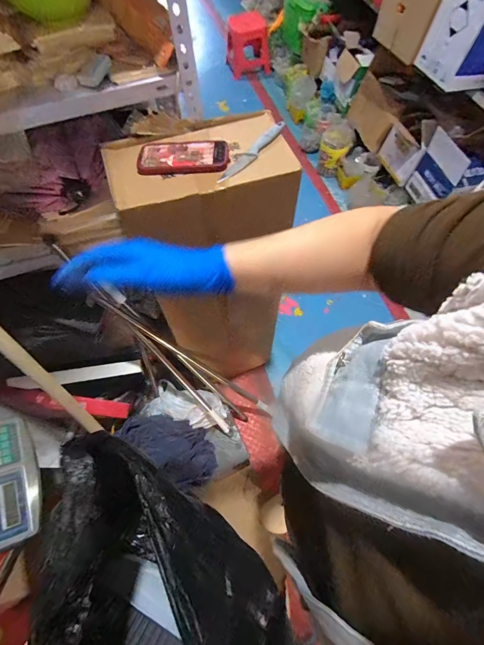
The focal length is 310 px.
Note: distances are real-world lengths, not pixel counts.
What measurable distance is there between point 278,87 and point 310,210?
4.021 ft

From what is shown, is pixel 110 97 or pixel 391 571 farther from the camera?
pixel 110 97

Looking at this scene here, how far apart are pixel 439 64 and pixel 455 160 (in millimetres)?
340

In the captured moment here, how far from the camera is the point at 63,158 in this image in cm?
70.5

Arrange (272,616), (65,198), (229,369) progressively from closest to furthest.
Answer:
(272,616) < (65,198) < (229,369)

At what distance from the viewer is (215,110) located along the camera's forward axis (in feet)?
7.223

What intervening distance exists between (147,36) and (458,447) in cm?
71.6

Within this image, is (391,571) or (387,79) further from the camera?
(387,79)

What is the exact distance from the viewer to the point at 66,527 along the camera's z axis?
0.667 m

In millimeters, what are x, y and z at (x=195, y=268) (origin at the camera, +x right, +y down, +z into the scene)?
(-49, -56, 324)

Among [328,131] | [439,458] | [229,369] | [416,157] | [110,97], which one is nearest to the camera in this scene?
[439,458]

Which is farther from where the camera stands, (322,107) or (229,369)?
(322,107)

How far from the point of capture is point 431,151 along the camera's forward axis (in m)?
1.309

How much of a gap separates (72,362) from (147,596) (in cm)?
74.8

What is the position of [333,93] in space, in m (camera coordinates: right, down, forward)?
(0.542, -1.358, 1.849)

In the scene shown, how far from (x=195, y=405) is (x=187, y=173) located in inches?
30.09

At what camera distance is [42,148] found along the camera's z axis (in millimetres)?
683

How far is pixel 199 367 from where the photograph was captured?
1.030m

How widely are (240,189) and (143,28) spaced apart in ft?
1.007

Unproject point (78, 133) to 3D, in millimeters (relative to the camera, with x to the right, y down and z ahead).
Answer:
(-379, -437, 724)

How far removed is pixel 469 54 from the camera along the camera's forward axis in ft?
3.384

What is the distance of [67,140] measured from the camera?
71.3 centimetres

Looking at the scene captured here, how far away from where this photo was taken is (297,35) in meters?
2.052
